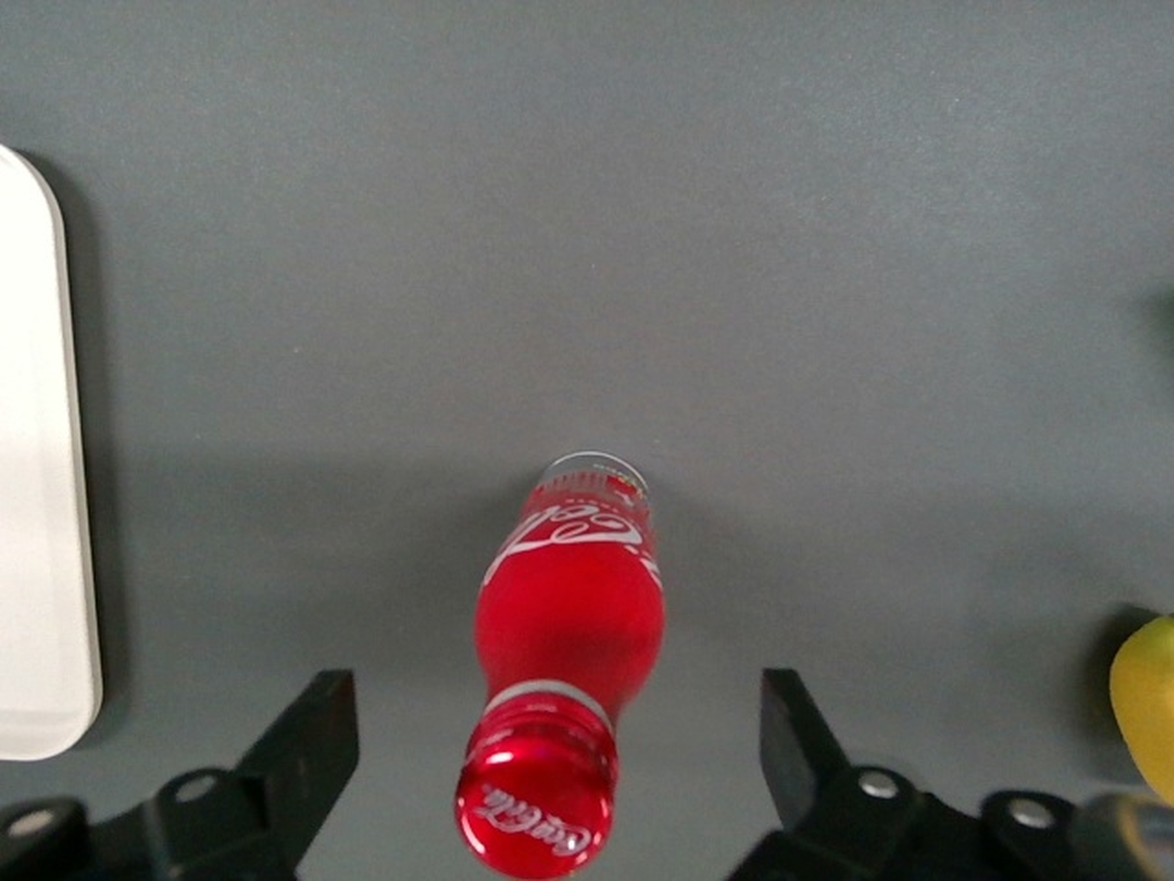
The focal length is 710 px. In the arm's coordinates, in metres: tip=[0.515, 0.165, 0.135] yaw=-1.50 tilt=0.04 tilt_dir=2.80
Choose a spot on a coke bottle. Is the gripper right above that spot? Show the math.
Coke bottle: pixel (562, 709)
Going straight down, the gripper lands at: (551, 684)
Offset right in the image: about 0.005 m
Offset up in the image: about 0.008 m (as if seen from straight overhead; perspective puts the point's pixel below the landing spot)
Image right, in the arm's axes = (cos(yaw), sin(yaw)) = (cos(-1.50), sin(-1.50)) = (0.071, -0.997)
Image up, in the arm's axes = (-sin(yaw), cos(yaw)) = (0.997, 0.071)
Move = offset right * image right + offset up * image up = 0.005 * (0.071, -0.997) + 0.008 * (0.997, 0.071) = (0.008, -0.004) m
Goal = tip + move = (0.515, 0.165) + (0.008, -0.004) = (0.523, 0.161) m
Length of the move = sqrt(0.008^2 + (-0.004)^2) = 0.009 m
Lined up (within 0.02 m)? 0.009 < 0.02, so yes
